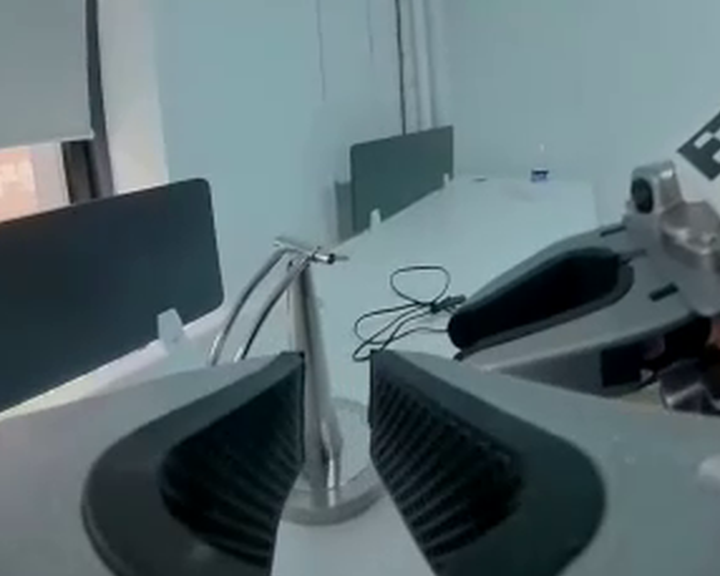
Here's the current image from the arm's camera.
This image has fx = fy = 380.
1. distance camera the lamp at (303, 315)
32.3 cm
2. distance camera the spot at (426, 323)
64.0 cm
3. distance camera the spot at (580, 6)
112.5 cm
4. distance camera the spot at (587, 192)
129.8 cm
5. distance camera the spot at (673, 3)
96.7 cm
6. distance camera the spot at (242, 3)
63.1 cm
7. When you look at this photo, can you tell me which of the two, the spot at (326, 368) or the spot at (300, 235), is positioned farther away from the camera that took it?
the spot at (300, 235)
